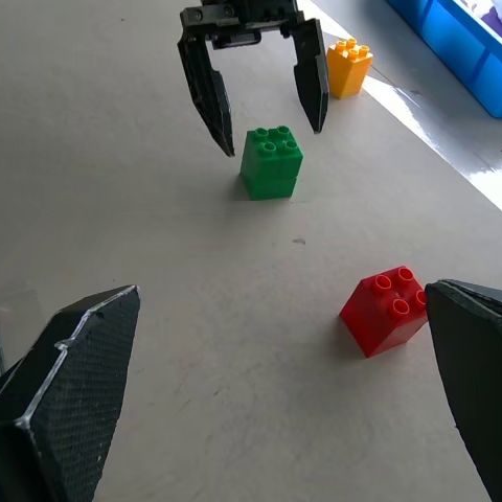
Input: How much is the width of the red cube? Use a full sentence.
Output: The red cube is approximately 1.8 inches in width.
